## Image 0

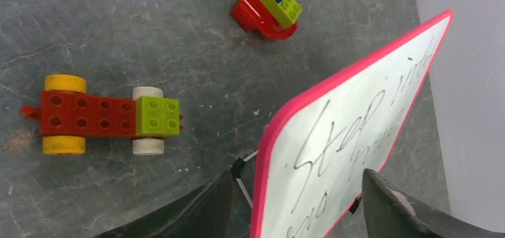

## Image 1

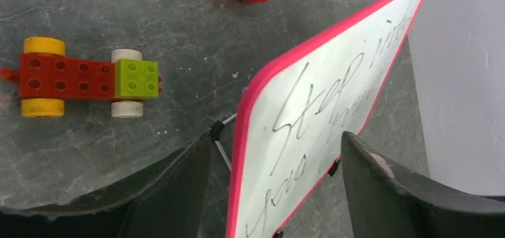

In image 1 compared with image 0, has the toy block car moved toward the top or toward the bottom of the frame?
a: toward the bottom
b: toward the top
b
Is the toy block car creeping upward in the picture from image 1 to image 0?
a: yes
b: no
b
